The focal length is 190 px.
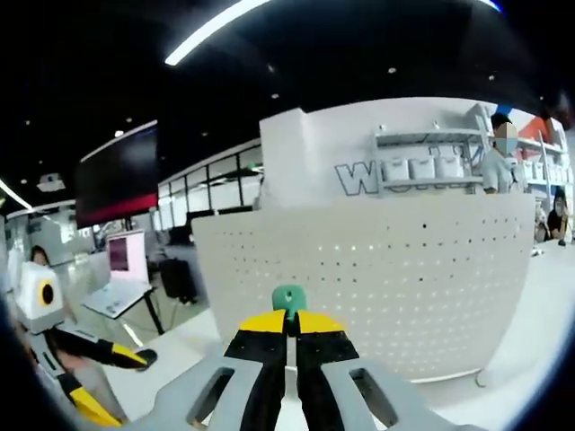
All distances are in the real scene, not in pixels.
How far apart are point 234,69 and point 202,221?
222.3cm

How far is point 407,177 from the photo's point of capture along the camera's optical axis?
5.649 feet

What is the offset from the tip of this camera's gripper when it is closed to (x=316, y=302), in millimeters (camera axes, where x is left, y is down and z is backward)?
(-32, 79, -170)

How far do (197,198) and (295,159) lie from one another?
10.852 ft

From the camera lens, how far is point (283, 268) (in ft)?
1.042

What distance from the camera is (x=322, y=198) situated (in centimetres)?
280.4

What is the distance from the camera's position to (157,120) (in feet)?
1.668

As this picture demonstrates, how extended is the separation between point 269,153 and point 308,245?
108.94 inches

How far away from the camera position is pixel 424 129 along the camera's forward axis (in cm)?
155.2

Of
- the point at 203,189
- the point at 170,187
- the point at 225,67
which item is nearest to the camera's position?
the point at 225,67

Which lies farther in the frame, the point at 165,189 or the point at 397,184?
the point at 165,189

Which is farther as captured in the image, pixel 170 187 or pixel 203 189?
pixel 170 187

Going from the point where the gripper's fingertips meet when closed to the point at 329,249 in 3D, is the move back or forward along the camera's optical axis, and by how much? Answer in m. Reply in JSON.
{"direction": "forward", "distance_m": 0.148}

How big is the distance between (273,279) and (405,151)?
261.7cm

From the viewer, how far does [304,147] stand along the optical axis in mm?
2564

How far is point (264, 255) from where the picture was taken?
332 mm

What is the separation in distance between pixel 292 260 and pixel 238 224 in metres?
0.124

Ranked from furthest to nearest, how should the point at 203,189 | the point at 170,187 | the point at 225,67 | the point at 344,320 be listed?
1. the point at 170,187
2. the point at 203,189
3. the point at 225,67
4. the point at 344,320

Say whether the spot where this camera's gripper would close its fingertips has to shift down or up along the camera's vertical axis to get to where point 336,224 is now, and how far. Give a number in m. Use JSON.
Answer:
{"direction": "up", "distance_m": 0.051}

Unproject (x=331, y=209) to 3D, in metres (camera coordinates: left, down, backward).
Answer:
(-0.058, -0.018, -0.266)

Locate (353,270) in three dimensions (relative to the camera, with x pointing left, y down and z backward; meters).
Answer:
(-0.092, 0.071, -0.263)

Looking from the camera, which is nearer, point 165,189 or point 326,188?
point 326,188

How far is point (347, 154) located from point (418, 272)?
8.613 ft

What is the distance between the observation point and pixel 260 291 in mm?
351

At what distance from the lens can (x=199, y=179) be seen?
4.573m

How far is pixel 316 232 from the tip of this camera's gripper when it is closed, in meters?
0.161

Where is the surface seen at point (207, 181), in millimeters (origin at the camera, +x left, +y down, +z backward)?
(2104, -1028, -4447)
